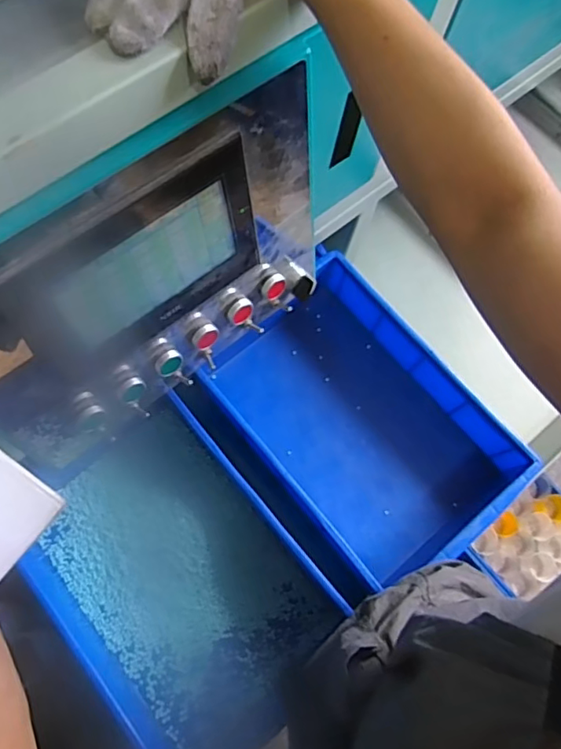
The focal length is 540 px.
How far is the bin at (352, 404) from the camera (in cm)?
76.2
